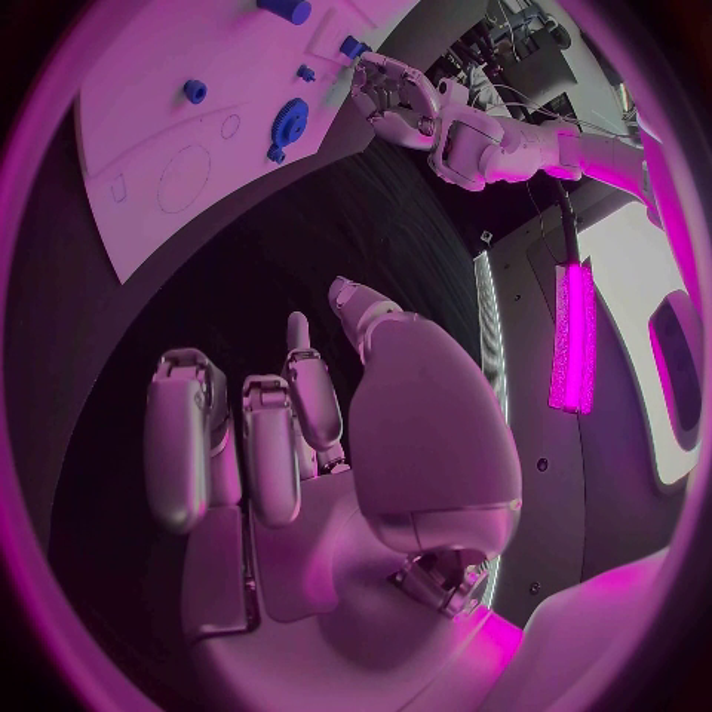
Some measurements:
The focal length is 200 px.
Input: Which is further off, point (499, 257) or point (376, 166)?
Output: point (499, 257)
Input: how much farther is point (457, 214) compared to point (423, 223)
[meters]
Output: 0.67
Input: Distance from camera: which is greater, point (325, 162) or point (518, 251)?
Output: point (518, 251)
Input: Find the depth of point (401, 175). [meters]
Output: 1.74
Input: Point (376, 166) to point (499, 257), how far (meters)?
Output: 1.90
